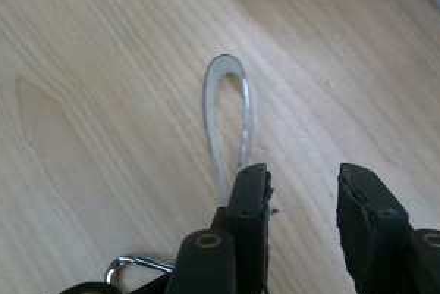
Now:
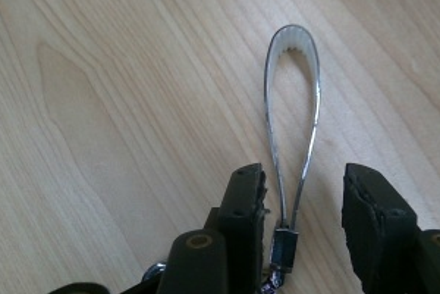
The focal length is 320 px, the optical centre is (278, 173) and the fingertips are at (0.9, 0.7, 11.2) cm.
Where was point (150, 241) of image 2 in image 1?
[114, 241]
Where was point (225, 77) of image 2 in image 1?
[175, 99]
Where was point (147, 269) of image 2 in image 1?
[110, 265]
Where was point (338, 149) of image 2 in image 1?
[271, 153]
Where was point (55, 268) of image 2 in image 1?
[29, 270]
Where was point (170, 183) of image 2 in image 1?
[131, 189]
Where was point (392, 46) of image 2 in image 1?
[312, 68]
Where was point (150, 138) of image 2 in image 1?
[113, 153]
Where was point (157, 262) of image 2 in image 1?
[119, 257]
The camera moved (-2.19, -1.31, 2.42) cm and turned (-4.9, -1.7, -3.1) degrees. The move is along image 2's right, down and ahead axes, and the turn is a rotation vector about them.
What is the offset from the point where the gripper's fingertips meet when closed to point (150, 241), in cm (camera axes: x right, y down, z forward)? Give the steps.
Match in image 1: (114, 241)
Lens distortion: small
Corrected for the turn = (114, 241) rotated by (4.9, 1.7, 3.1) degrees = (125, 204)
Disparity in y = 204 - 241 = -37 px
Pixels from centre = 204 - 173 = 31 px
Depth = (focal length * move down - pixels from centre * move ahead) / disparity = (320 * (-1.31) - 31 * 2.42) / (-37) = (-419.2 - 75.02) / (-37) = -494.22 / (-37) = 13.4 cm
Right of the camera = (x - centre x) * depth / focal length = (150 - 278) * 13.4 / 320 = -5.4 cm
Down from the camera = (y - centre y) * depth / focal length = (241 - 173) * 13.4 / 320 = 2.8 cm
From the fingertips = (right, down, depth) - fingertips = (-5.4, 2.8, 13.4) - (0.9, 0.7, 11.2) = (-6.3, 2.1, 2.2) cm
Between the fingers? no
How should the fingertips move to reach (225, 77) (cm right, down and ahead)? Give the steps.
Match in image 1: (175, 99)
Lens distortion: small
Corrected for the turn = (175, 99) rotated by (4.9, 1.7, 3.1) degrees = (188, 65)
Disparity in x = 188 - 225 = -37 px
Pixels from centre = 188 - 278 = -90 px
Depth = (focal length * move right - pixels from centre * move ahead) / disparity = (320 * (-2.19) - (-90) * 2.42) / (-37) = (-700.8 - (-217.8)) / (-37) = -483 / (-37) = 13.1 cm
Right of the camera = (x - centre x) * depth / focal length = (225 - 278) * 13.1 / 320 = -2.2 cm
Down from the camera = (y - centre y) * depth / focal length = (77 - 173) * 13.1 / 320 = -3.9 cm
From the fingertips = (right, down, depth) - fingertips = (-2.2, -3.9, 13.1) - (0.9, 0.7, 11.2) = (-3.1, -4.6, 1.9) cm
Between the fingers? no
